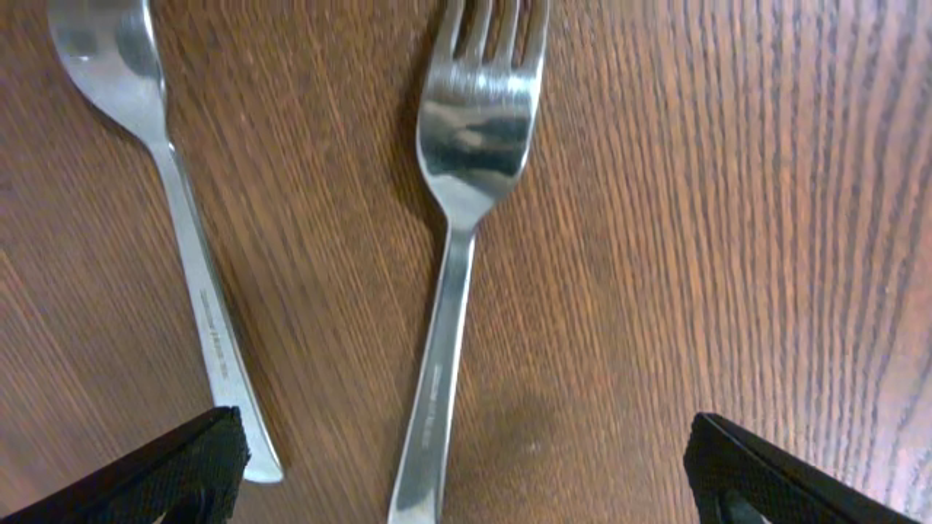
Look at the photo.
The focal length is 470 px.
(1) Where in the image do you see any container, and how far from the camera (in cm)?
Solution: I can't find the container in this picture.
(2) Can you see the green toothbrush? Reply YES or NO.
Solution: NO
